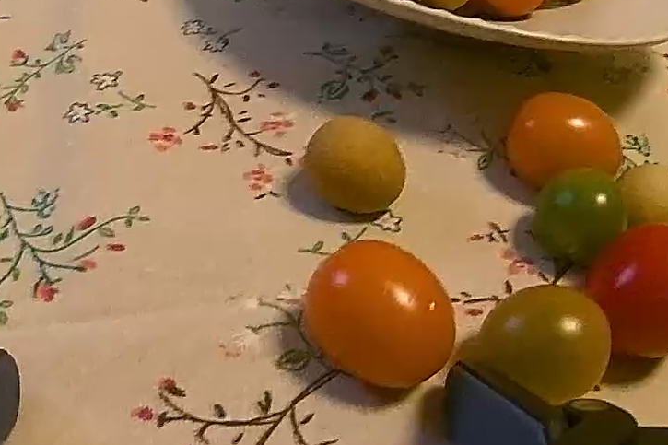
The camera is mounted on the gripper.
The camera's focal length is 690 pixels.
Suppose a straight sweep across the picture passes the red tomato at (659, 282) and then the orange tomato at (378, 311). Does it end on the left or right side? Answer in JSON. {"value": "left"}
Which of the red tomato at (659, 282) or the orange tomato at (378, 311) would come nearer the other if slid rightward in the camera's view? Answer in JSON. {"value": "the orange tomato"}
